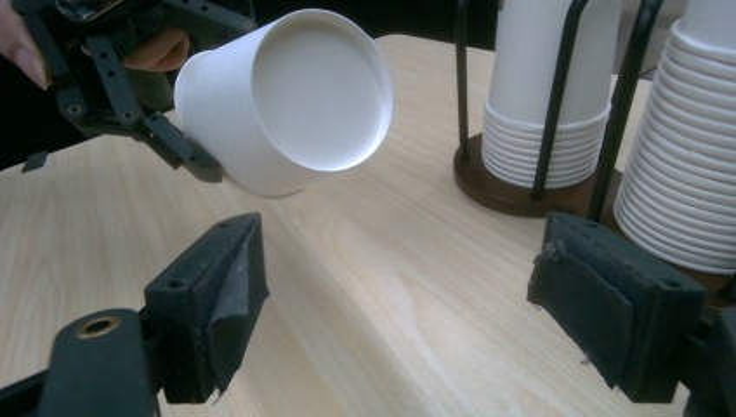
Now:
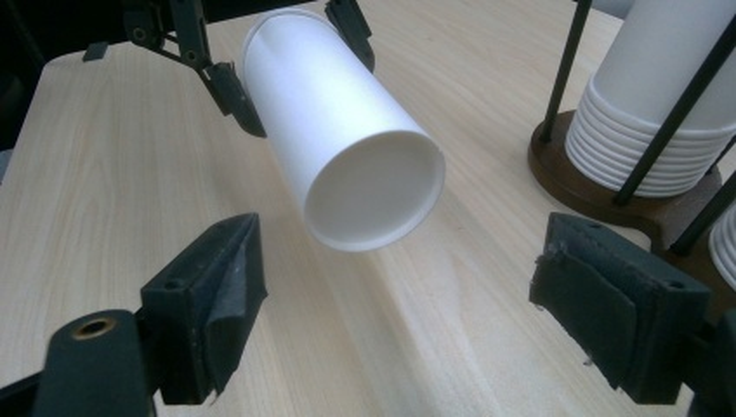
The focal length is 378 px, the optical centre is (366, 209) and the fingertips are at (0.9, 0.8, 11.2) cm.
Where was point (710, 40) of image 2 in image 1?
[554, 51]
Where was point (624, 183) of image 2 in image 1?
[534, 180]
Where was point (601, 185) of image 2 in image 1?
[517, 185]
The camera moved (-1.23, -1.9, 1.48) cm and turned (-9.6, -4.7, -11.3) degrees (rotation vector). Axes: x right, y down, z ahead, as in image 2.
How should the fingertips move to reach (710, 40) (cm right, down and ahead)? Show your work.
Same point in image 1: (554, 51)
Lens distortion: small
Without the rotation = (554, 51) rotated by (9.6, 4.7, 11.3) degrees = (651, 10)
Parallax in x = 651 − 710 = -59 px
Pixels from centre = 651 − 366 = 285 px
Depth = (focal length × move right − pixels from centre × move ahead) ÷ parallax = (378 × (-1.23) − 285 × 1.48) ÷ (-59) = (-464.94 − 421.8) ÷ (-59) = -886.74 ÷ (-59) = 15.0 cm
Right of the camera ≈ 13.8 cm
Down from the camera ≈ -6.8 cm
Offset = (right, down, depth) − fingertips = (13.8, -6.8, 15.0) − (0.9, 0.8, 11.2) = (12.9, -7.6, 3.8) cm
Is that point where the fingertips would close? no
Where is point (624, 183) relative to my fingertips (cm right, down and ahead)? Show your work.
Same point in image 1: (534, 180)
Lens distortion: small
Without the rotation = (534, 180) rotated by (9.6, 4.7, 11.3) degrees = (585, 152)
Parallax in x = 585 − 624 = -39 px
Pixels from centre = 585 − 366 = 219 px
Depth = (focal length × move right − pixels from centre × move ahead) ÷ parallax = (378 × (-1.23) − 219 × 1.48) ÷ (-39) = (-464.94 − 324.12) ÷ (-39) = -789.06 ÷ (-39) = 20.2 cm
Right of the camera = (x − centre x) × depth ÷ focal length = (624 − 366) × 20.2 ÷ 378 = 13.8 cm
Down from the camera = (y − centre y) × depth ÷ focal length = (183 − 209) × 20.2 ÷ 378 = -1.4 cm
Offset = (right, down, depth) − fingertips = (13.8, -1.4, 20.2) − (0.9, 0.8, 11.2) = (12.9, -2.2, 9.0) cm
Is that point where the fingertips would close? no
